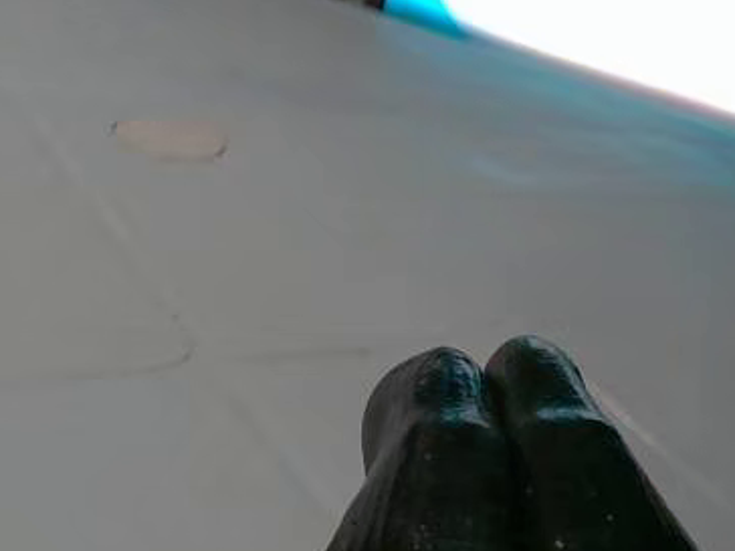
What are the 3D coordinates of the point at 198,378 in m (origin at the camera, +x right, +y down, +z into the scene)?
(-0.048, 0.030, 0.234)

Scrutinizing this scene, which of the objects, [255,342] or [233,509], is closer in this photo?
[233,509]

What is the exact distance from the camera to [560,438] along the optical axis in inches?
2.78

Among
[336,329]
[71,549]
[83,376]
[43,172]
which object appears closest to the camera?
[71,549]

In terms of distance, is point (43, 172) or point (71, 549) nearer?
point (71, 549)

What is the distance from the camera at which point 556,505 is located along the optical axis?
6.3 cm

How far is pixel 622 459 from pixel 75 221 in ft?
0.845

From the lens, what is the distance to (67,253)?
27.4 centimetres

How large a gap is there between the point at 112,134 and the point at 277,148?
0.245 feet

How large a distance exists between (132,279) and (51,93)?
158 mm

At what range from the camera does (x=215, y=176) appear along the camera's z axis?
352 mm

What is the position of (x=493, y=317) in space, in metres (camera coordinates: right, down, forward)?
(0.047, 0.016, 0.305)

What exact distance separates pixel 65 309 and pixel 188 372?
0.044 meters

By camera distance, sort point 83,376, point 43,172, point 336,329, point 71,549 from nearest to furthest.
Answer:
point 71,549, point 83,376, point 336,329, point 43,172

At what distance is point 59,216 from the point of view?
0.962 ft

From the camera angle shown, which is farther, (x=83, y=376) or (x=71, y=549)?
(x=83, y=376)

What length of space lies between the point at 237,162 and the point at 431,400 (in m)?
0.303

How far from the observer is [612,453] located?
0.070 m

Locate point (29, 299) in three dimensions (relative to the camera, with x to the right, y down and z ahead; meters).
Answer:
(-0.100, 0.008, 0.248)

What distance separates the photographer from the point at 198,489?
19.7 cm

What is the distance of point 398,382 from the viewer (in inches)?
3.62

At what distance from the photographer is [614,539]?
2.35 inches
